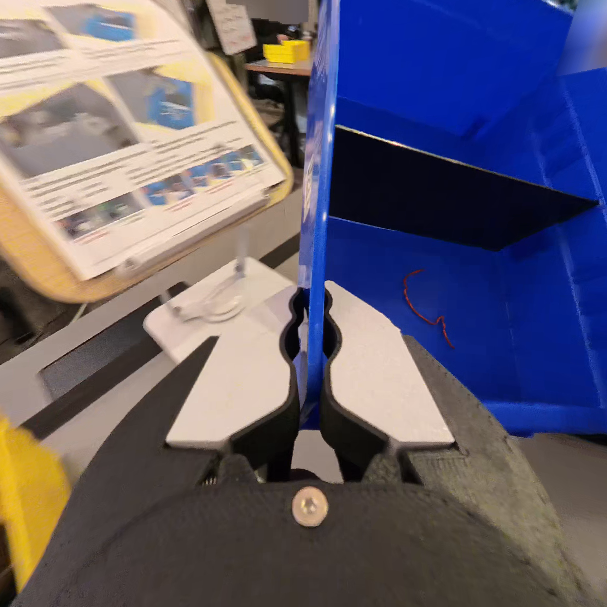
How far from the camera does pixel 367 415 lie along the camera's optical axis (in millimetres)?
67

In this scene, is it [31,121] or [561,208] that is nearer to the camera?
[561,208]

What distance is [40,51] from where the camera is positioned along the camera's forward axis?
0.32 meters

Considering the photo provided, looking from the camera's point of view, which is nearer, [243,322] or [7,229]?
[243,322]

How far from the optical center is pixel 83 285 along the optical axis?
0.30 metres

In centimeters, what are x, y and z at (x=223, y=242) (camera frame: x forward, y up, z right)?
(63.2, 13.2, -17.4)

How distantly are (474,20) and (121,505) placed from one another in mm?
335

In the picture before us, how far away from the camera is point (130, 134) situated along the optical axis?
1.127 feet

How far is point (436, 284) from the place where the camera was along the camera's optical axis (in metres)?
0.23

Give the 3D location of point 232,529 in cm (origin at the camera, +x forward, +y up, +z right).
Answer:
(4.6, -3.7, -1.1)

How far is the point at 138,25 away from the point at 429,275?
480 millimetres

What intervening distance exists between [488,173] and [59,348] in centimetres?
61.0

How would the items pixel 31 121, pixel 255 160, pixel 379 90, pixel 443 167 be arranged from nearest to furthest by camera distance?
pixel 443 167
pixel 379 90
pixel 31 121
pixel 255 160

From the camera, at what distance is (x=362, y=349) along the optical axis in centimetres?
8.7

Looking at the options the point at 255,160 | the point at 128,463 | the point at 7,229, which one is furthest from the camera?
the point at 255,160

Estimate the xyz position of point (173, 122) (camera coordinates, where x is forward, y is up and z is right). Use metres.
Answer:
(0.367, 0.226, -0.163)

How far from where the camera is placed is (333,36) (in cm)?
13.3

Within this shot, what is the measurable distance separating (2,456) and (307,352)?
33.0 cm

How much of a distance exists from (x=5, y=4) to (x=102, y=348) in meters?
0.43

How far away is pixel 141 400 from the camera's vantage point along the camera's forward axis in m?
0.07

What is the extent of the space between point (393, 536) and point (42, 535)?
1.115 ft

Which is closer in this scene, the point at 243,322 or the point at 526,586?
the point at 526,586

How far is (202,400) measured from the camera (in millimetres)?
72
